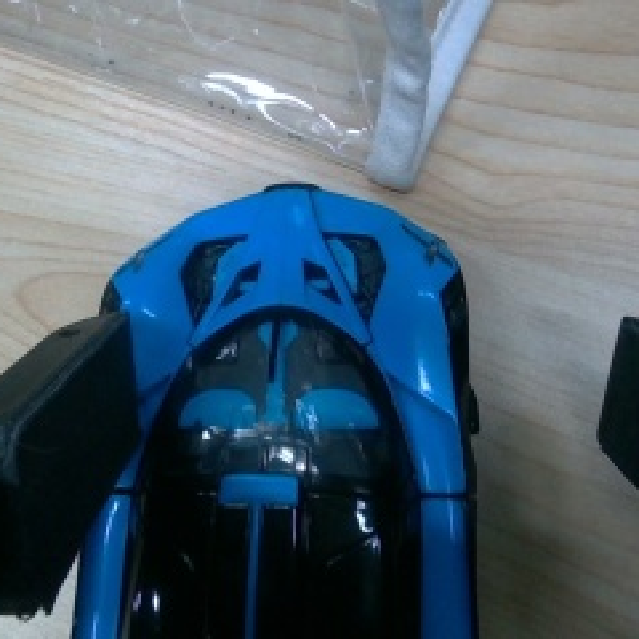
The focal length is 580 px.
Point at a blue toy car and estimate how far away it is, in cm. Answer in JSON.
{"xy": [286, 525], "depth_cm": 7.4}
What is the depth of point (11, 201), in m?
0.146
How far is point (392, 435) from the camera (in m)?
0.082
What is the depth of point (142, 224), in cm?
14.0
